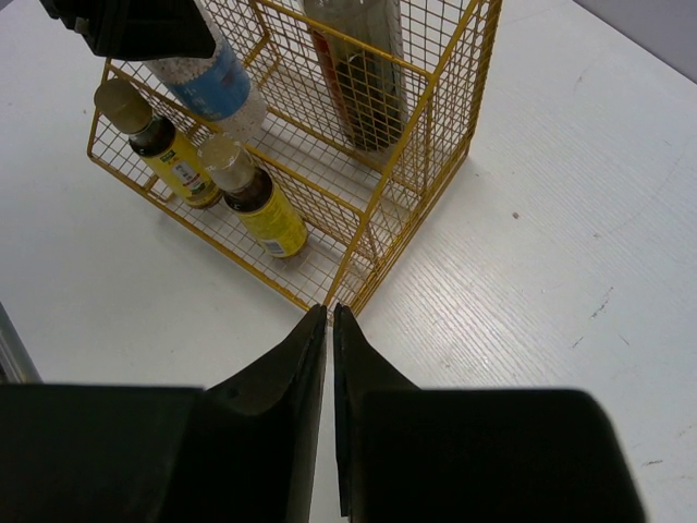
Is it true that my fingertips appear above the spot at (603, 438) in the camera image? Yes.
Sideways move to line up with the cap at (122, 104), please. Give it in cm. My estimate is 14.6 centimeters to the left.
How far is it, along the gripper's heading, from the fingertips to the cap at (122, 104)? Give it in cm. Still 18.0 centimeters.
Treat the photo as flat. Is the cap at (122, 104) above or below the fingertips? The cap at (122, 104) appears above the fingertips in the photo.
